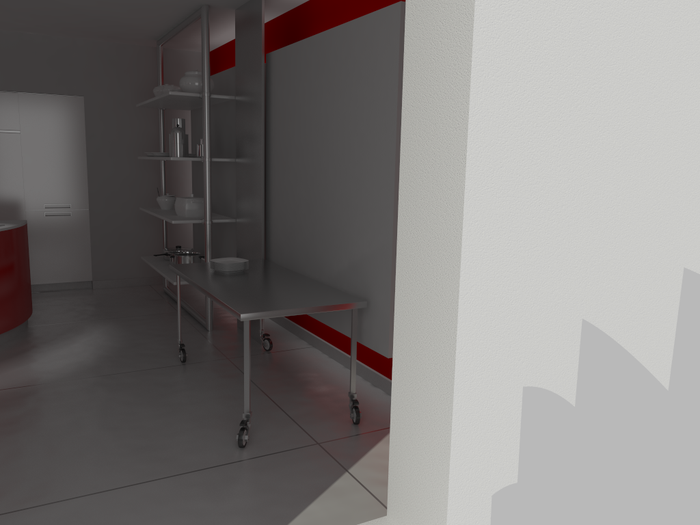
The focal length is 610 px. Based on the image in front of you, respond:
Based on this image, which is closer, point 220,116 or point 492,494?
point 492,494

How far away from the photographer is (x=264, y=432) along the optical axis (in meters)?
3.22

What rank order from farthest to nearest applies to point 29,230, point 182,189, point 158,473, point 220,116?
point 182,189 > point 29,230 > point 220,116 > point 158,473

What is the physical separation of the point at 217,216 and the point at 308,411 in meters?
2.47

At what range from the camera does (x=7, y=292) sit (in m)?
4.59

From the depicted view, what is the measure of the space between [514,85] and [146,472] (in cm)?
231

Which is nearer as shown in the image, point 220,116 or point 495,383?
point 495,383

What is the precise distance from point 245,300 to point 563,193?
1.97m

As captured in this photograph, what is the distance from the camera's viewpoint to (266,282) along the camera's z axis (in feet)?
12.2

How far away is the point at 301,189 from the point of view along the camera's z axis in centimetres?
408

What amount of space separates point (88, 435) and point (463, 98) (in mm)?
2645

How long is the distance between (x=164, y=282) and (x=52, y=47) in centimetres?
260

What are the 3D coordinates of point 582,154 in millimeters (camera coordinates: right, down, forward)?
(655, -306, 1710)

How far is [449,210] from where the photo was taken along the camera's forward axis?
159 cm

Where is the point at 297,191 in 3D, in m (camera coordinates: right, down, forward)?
(-0.36, -0.48, 4.14)

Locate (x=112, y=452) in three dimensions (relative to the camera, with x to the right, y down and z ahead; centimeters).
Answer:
(-116, 93, 296)

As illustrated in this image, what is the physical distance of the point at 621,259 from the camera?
186 centimetres

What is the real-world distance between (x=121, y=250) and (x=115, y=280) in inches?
13.3

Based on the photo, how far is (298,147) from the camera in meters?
4.08

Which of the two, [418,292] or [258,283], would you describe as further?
[258,283]

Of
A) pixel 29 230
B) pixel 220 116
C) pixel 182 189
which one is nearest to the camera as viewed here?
pixel 220 116

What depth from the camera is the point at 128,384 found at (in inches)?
151

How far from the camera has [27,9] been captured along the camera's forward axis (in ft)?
16.3
